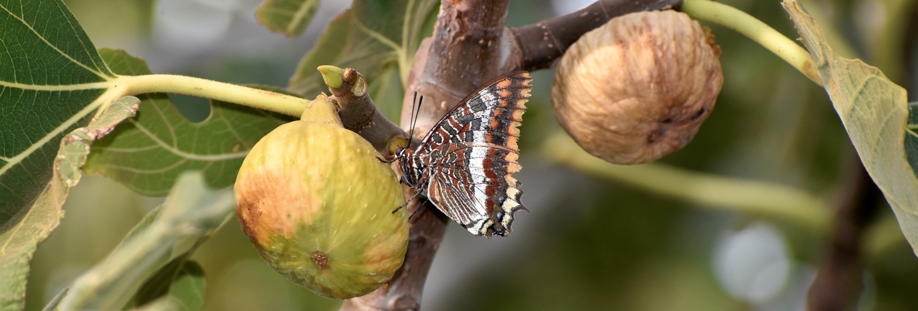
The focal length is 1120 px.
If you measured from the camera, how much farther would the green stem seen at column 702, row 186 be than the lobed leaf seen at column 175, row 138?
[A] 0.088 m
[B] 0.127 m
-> B
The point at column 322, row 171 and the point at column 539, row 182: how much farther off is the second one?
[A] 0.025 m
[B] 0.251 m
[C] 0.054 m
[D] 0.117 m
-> B
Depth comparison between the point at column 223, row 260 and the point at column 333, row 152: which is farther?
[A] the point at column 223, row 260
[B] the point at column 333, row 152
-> A
